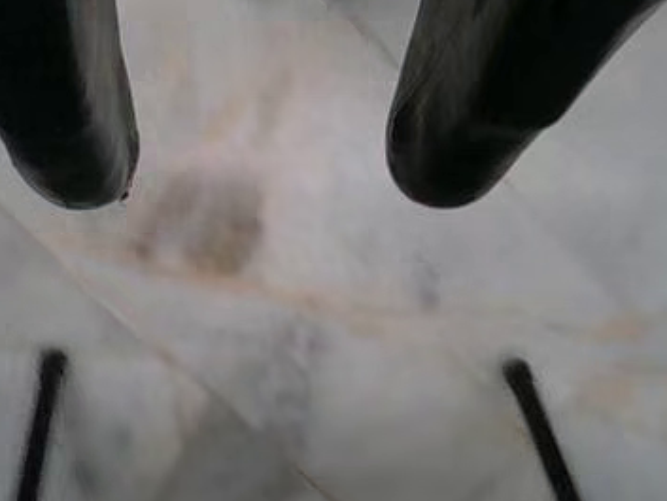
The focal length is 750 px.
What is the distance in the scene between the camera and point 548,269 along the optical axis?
27.87 inches

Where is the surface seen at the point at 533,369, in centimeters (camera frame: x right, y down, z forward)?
(18.3, 10.9, 72.6)

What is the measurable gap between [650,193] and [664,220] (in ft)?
0.09

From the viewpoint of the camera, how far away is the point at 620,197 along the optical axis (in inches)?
27.77

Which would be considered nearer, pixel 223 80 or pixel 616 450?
pixel 223 80

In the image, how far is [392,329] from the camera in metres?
0.70

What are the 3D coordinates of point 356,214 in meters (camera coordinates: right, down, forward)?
(0.018, -0.033, 0.672)

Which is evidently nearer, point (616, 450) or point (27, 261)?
point (27, 261)

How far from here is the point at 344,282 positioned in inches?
26.84

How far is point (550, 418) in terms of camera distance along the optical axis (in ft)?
2.42

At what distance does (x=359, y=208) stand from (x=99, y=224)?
0.23 m

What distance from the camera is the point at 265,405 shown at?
0.69 m

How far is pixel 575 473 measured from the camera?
29.91 inches

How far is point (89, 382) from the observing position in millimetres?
661

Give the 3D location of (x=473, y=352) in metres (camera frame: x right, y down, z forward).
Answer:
(0.126, 0.092, 0.712)

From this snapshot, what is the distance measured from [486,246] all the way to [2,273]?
42.8cm

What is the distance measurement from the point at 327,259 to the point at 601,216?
0.25 meters

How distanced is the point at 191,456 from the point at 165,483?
3.6cm

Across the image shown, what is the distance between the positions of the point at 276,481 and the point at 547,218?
343 mm

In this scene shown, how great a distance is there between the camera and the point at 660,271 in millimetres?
725
